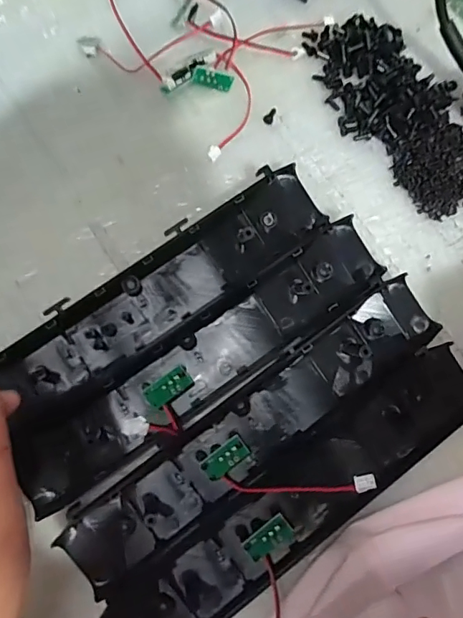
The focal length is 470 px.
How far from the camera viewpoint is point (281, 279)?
0.332 m

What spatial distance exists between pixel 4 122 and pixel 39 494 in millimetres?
271

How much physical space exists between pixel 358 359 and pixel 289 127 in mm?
179

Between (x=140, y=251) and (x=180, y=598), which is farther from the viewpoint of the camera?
(x=140, y=251)

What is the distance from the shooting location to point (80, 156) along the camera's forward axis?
0.348m

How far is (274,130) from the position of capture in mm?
354

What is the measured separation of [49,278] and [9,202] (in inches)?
2.62

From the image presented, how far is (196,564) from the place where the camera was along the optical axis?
0.975ft

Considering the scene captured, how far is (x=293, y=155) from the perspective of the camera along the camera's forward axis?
1.151ft

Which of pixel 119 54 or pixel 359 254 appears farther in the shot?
pixel 119 54

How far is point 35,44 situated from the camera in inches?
14.51

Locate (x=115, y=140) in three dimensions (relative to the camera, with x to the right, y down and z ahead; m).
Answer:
(-0.087, -0.125, 0.352)

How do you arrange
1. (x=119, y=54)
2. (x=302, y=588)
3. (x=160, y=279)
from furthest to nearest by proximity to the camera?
(x=119, y=54), (x=160, y=279), (x=302, y=588)

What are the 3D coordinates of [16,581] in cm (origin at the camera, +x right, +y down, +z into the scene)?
(-9.3, 11.8, 20.4)

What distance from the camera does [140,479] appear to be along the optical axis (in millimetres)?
304

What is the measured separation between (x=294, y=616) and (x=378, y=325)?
0.184m

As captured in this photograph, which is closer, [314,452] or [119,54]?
[314,452]

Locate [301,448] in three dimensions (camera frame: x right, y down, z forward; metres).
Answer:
(0.046, 0.093, 0.313)

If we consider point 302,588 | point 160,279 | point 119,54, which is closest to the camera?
point 302,588

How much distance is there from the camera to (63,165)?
1.140 ft

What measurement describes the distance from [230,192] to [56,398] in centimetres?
18.7

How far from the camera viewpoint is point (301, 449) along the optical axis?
313 millimetres

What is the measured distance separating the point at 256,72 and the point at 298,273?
0.159 metres
